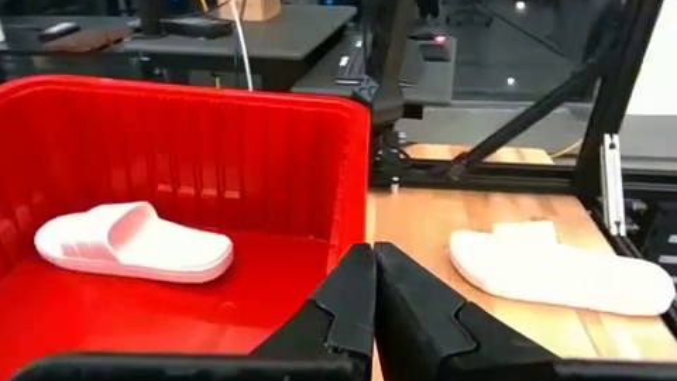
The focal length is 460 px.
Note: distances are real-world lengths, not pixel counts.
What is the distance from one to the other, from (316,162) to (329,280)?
49.6 cm

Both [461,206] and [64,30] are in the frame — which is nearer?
[461,206]

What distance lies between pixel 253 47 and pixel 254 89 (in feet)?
0.327

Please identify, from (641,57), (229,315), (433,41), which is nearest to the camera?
(229,315)

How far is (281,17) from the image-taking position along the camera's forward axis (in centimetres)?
136.4

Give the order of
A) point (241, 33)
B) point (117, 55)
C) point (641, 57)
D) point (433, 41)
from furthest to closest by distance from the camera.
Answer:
point (117, 55)
point (433, 41)
point (241, 33)
point (641, 57)

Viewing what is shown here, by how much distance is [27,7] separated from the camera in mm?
3364

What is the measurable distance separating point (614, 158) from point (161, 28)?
104.2 cm

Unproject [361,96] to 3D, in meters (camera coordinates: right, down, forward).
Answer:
(0.034, -0.142, 0.695)

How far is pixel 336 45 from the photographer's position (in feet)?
4.244

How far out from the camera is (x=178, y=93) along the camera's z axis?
558 mm

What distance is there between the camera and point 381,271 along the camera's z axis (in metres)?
0.090

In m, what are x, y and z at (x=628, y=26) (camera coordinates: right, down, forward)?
(0.397, -0.225, 0.634)

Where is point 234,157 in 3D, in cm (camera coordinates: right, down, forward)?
(-13.4, -4.3, 58.5)

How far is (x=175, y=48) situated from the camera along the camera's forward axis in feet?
3.519

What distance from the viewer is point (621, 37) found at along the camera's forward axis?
2.118ft

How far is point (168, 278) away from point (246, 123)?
0.210 metres

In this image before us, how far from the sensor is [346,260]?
9.5 cm

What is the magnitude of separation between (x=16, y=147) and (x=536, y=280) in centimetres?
66.0

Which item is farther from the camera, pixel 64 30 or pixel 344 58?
pixel 64 30

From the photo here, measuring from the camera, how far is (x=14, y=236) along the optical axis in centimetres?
54.5

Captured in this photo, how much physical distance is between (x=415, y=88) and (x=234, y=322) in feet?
2.308

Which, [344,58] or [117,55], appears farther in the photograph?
[117,55]
